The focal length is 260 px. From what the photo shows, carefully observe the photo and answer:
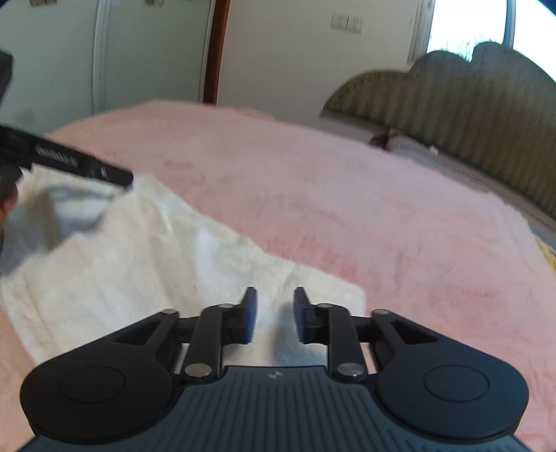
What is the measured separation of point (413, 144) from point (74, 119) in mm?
1531

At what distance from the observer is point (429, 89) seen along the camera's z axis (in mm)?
1028

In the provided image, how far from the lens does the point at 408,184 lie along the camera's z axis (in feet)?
1.581

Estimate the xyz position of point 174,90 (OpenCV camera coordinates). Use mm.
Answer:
(-628, -876, 1284)

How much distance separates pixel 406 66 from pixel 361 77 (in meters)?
0.275

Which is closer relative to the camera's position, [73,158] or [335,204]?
[73,158]

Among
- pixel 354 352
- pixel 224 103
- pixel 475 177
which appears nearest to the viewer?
pixel 354 352

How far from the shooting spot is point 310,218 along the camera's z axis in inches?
13.51

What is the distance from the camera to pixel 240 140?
20.80 inches

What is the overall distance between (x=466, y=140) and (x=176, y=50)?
1711 millimetres

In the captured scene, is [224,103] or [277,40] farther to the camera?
[224,103]

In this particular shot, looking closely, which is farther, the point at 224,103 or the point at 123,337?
the point at 224,103

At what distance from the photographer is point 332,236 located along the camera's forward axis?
0.312 metres

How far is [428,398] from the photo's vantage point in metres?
0.043

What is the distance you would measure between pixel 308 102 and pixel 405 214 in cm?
125.0

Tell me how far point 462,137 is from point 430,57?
46.6cm

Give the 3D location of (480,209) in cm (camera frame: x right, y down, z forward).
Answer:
(46.9, -6.5, 46.8)

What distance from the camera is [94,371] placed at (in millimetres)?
47

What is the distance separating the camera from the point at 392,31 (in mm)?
967

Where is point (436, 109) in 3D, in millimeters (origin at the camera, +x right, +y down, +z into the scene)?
(839, -676, 1066)

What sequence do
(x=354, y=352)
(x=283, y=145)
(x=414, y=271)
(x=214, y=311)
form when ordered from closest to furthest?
(x=354, y=352), (x=214, y=311), (x=414, y=271), (x=283, y=145)

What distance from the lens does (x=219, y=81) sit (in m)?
1.514

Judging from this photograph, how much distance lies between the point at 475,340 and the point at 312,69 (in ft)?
4.949
